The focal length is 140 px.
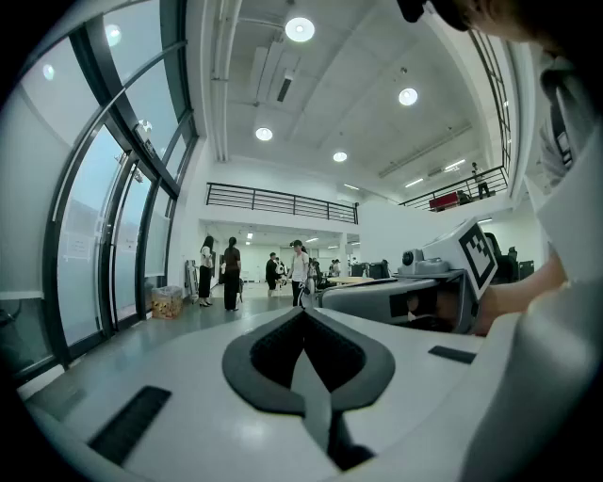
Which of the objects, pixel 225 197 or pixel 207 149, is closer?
pixel 207 149

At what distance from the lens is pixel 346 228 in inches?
234.13

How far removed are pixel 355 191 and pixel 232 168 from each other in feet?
20.451

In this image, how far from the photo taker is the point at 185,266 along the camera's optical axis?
296.5cm

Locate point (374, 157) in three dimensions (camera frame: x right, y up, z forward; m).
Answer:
(3.497, 3.871, 5.826)

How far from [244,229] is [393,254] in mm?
5769

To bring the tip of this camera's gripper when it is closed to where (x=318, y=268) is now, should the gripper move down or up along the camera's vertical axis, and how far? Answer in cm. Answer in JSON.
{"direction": "down", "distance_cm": 90.5}

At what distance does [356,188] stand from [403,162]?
2.858 meters

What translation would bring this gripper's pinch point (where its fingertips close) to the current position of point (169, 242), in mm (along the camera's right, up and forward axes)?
(-2974, -40, 2394)

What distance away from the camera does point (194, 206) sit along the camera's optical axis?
335.4cm

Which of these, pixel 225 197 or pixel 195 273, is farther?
pixel 225 197

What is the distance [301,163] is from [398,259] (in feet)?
17.196

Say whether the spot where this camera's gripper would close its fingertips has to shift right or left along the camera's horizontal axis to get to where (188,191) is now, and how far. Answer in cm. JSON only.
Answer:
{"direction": "left", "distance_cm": 274.6}

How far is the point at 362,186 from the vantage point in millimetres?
6843

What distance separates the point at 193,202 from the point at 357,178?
7139mm

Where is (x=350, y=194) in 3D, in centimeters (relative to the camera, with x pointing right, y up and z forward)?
(268.5, 238.9, 728.5)

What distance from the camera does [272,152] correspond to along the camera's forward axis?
16.629 ft

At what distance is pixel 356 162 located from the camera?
629.5 centimetres

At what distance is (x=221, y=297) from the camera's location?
403.8 centimetres

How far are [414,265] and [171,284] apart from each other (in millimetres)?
3929

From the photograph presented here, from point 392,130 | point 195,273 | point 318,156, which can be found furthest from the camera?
point 318,156

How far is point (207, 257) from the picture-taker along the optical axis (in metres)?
3.031

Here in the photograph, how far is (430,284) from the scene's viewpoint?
3.36 inches

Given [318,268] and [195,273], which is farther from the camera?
[318,268]

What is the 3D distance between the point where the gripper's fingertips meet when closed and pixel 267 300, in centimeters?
437.9

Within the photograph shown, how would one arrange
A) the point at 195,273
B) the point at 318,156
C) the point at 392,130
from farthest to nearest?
1. the point at 318,156
2. the point at 392,130
3. the point at 195,273

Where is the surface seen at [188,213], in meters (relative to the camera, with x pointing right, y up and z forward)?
(-2.849, 0.637, 3.021)
